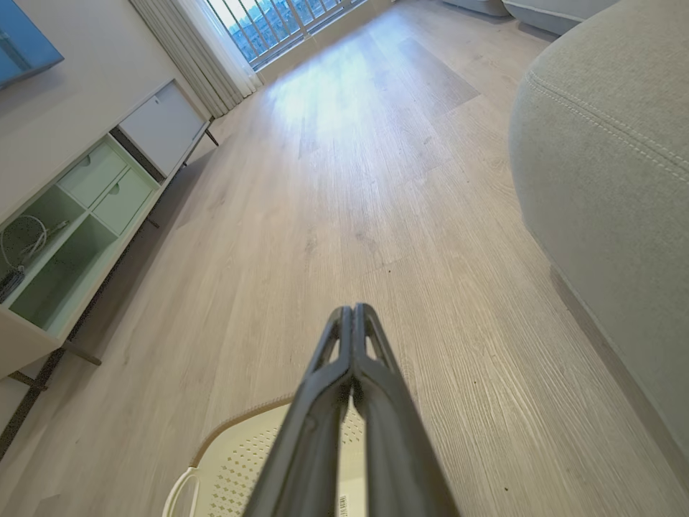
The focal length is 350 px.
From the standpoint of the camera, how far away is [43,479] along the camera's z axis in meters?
0.97

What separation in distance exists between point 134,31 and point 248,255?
114.60 inches

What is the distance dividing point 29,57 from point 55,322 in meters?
1.48

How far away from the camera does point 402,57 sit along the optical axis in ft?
6.33

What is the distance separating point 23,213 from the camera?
1.36 m

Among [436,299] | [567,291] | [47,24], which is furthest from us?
[47,24]

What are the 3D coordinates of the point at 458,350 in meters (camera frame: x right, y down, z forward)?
(0.192, 0.155, 0.595)

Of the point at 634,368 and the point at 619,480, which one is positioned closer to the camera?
the point at 634,368

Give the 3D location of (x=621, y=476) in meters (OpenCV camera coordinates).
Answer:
(0.311, 0.244, 0.385)

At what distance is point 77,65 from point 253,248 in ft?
6.45

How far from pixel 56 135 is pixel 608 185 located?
2.34 metres

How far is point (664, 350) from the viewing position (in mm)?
254

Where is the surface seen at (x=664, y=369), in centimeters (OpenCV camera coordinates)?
(24.5, 8.5, 26.4)

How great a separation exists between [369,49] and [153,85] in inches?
68.58

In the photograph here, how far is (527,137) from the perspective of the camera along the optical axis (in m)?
0.39

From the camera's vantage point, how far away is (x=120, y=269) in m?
1.85

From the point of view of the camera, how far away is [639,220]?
0.24 meters

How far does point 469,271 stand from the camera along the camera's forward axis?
70.0 cm

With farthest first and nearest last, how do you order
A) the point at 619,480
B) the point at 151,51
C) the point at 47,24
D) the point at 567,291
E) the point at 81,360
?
the point at 151,51
the point at 47,24
the point at 81,360
the point at 567,291
the point at 619,480

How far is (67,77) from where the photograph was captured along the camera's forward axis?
2.04 m

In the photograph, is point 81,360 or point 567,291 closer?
point 567,291

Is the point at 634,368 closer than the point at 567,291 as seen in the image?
Yes

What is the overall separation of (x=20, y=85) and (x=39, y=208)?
0.88 metres
